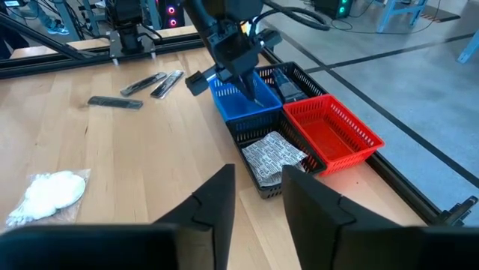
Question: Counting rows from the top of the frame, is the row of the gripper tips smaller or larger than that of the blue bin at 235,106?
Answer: The row number is larger for the gripper tips.

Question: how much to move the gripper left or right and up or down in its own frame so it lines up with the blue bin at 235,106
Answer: It's 1.7cm left and 7.7cm down.

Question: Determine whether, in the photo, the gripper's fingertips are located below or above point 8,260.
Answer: The gripper's fingertips appear above point 8,260 in the photo.

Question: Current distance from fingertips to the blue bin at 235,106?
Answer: Estimated at 44.7cm.

